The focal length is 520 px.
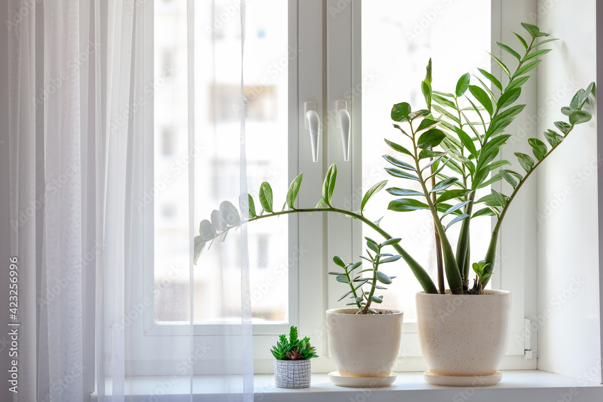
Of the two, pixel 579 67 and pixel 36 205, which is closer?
pixel 36 205

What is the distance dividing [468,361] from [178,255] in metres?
0.67

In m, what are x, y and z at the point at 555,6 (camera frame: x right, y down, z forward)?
(0.65, -0.50, 1.34)

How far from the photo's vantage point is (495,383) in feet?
3.90

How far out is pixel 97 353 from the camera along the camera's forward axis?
1.03 metres

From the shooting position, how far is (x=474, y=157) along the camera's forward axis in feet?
3.86

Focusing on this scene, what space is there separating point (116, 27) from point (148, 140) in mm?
234

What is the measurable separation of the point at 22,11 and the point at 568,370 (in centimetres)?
147

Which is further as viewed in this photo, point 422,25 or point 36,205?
point 422,25

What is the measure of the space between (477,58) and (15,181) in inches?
45.0

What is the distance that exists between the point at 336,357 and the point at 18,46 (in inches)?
36.7

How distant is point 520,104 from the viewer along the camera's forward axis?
1377 mm

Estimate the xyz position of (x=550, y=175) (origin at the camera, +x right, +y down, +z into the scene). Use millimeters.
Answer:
(645, -66, 1354)

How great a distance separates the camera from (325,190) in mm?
1176

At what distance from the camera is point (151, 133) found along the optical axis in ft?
3.45

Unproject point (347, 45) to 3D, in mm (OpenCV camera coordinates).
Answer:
(119, -401, 1348)

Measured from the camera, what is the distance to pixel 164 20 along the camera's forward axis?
106 cm

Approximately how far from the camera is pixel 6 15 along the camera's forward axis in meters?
1.10

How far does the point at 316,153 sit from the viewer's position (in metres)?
1.30

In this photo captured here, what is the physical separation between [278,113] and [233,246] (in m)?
0.43

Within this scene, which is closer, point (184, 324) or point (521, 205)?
point (184, 324)
